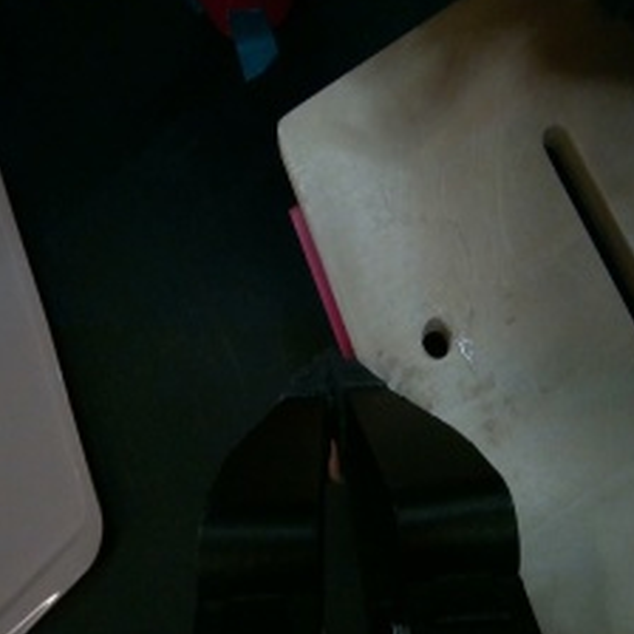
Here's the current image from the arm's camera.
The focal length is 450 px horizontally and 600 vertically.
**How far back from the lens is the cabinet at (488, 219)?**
It's roughly 12.8 cm from the lens.

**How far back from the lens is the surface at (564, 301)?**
It's roughly 12.1 cm from the lens.

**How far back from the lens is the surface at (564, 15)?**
It's roughly 13.4 cm from the lens.

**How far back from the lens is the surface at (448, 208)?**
It's roughly 13.0 cm from the lens.

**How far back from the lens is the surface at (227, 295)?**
It's roughly 25.8 cm from the lens.

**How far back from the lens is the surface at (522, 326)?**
It's roughly 12.1 cm from the lens.

